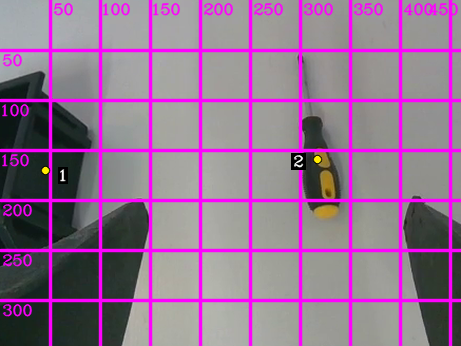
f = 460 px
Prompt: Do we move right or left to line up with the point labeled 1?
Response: left

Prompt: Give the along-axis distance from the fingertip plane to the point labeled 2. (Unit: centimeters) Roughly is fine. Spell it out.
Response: twelve centimetres

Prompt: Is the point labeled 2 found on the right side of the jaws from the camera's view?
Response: yes

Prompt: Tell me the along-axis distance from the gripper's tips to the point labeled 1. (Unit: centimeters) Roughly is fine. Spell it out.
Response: fourteen centimetres

